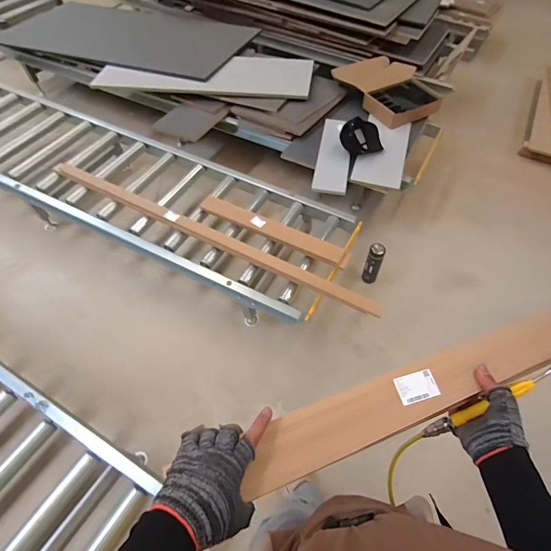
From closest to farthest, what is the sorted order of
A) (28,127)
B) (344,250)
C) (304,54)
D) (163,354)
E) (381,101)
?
(344,250) → (163,354) → (381,101) → (28,127) → (304,54)

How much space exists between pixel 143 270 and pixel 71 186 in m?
0.494

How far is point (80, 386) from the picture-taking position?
142.4 centimetres

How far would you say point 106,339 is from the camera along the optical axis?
1.516 metres

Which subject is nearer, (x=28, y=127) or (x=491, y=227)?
(x=491, y=227)

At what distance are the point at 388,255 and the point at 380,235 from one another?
0.112 m

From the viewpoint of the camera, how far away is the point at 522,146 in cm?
193.0

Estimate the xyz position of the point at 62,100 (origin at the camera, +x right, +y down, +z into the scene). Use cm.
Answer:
(-129.6, -107.8, 236.6)

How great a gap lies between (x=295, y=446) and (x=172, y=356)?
3.815ft

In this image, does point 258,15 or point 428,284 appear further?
point 258,15

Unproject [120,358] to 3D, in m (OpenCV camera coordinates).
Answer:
(-0.623, 0.342, 1.510)

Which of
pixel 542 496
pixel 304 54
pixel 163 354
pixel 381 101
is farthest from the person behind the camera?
pixel 304 54

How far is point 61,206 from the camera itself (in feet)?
5.219

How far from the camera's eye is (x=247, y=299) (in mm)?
1380

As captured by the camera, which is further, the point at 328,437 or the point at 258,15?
the point at 258,15

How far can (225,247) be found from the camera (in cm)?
141.3

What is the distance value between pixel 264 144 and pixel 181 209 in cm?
54.7

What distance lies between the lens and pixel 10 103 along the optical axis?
197.1cm

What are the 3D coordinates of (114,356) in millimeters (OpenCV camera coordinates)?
(-643, 331, 1505)

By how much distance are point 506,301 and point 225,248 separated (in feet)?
3.958

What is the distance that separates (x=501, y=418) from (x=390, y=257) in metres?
1.278

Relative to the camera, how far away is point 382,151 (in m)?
1.603

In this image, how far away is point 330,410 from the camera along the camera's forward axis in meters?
0.513
